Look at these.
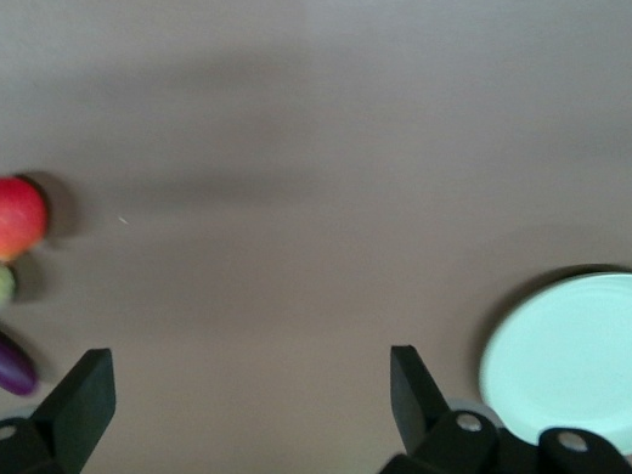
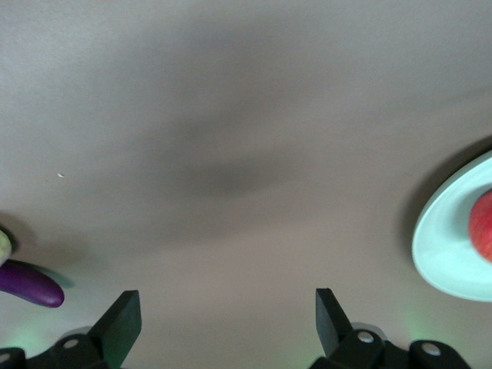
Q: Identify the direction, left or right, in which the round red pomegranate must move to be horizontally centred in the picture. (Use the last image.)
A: left
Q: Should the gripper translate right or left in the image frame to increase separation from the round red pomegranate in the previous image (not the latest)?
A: right
